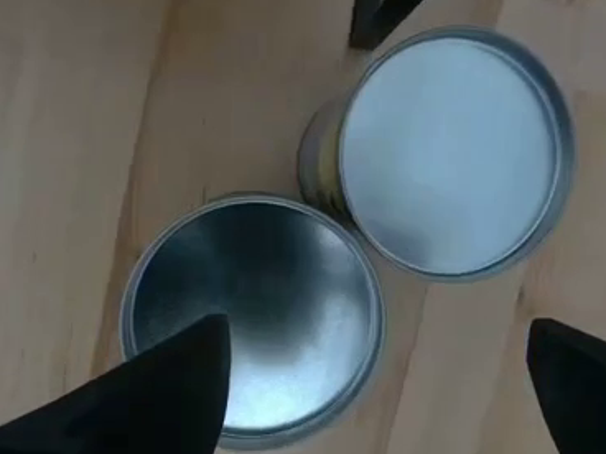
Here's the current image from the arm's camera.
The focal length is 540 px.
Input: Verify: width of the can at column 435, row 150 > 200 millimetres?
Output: No
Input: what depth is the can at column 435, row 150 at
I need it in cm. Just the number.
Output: 14.4
